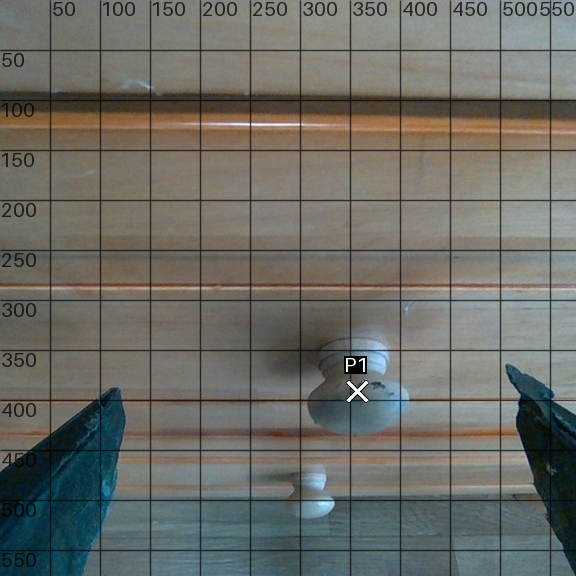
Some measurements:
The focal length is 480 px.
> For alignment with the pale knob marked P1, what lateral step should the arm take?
1.0 cm to the right.
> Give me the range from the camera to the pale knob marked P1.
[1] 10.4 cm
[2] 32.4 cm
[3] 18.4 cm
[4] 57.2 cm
[1]
